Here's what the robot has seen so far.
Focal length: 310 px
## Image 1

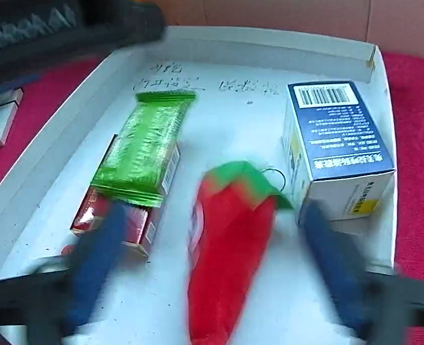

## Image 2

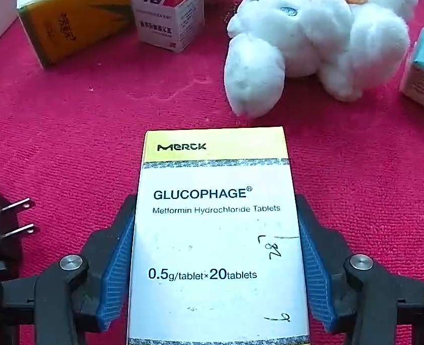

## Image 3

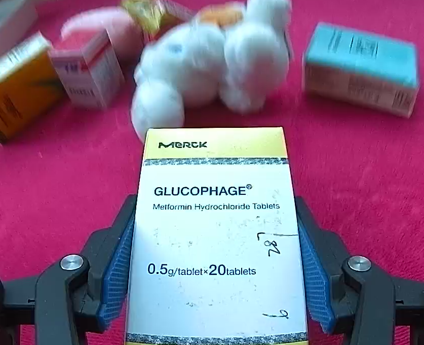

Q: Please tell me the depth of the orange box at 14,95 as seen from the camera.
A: Roughly 18.6 centimeters
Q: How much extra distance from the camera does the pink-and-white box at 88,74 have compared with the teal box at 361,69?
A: Roughly 2.9 centimeters
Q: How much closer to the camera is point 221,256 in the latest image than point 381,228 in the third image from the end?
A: 6.3 centimeters
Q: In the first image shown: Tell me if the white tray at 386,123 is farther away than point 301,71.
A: No
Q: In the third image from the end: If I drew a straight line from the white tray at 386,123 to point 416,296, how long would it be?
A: Roughly 15.2 centimeters
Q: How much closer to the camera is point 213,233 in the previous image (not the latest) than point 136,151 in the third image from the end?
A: 10.3 centimeters
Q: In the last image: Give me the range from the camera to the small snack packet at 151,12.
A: Roughly 18.3 centimeters
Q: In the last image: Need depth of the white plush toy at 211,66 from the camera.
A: Roughly 15.8 centimeters
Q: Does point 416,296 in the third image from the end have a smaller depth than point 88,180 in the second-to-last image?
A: Yes
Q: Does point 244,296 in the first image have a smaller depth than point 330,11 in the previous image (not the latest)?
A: No
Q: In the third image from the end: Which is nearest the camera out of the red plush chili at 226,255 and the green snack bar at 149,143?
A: The red plush chili
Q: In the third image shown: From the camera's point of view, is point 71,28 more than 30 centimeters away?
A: No
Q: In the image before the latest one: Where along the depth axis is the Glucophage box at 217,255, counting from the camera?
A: Roughly 9.7 centimeters
